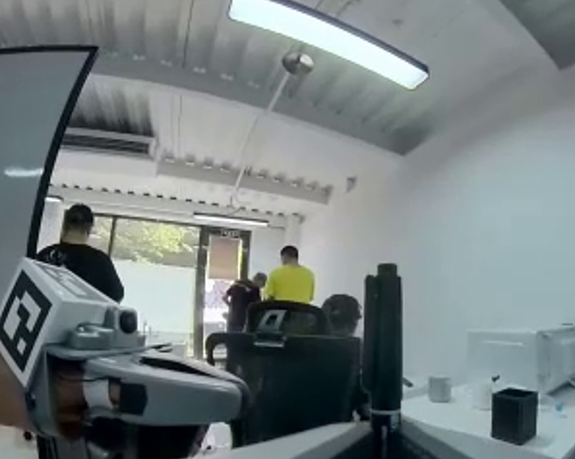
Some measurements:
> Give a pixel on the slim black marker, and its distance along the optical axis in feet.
382,365, 0.3 ft
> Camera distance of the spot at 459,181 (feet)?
6.8 ft
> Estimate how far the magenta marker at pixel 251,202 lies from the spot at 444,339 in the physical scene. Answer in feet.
I don't see any magenta marker in this image.
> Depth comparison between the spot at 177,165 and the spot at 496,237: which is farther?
the spot at 177,165
